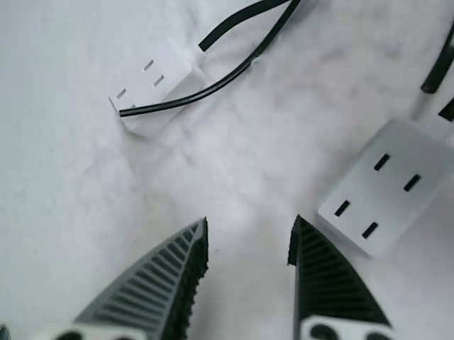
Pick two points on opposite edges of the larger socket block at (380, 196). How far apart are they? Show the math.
Physical size ≈ 5.1 cm
Opposite edges: (348, 239), (427, 135)
Size in the image = sqrt((427 - 348)^2 + (239 - 135)^2) = 131 px
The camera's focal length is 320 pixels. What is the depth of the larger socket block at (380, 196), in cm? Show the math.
Distance from the camera = focal length * physical size / size in the image = 320 * 5.1 / 131 = 12.5 cm
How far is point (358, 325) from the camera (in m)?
0.077
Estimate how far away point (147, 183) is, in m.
0.178
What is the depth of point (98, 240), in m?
0.188
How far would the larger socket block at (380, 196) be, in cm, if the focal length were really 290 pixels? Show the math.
Distance from the camera = focal length * physical size / size in the image = 290 * 5.1 / 131 = 11.3 cm
